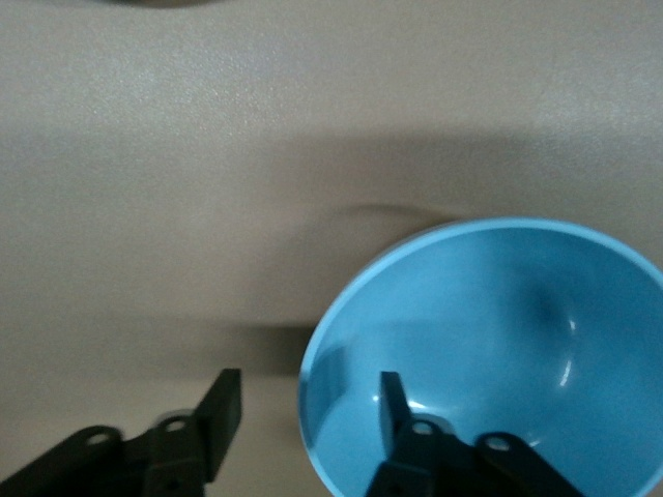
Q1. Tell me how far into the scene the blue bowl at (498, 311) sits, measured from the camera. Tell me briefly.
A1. The camera is 7.1 inches from the blue bowl at (498, 311).

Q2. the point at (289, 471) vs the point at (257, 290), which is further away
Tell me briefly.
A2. The point at (289, 471) is further.

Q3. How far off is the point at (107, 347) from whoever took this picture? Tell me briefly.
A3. Estimated at 7.7 inches.

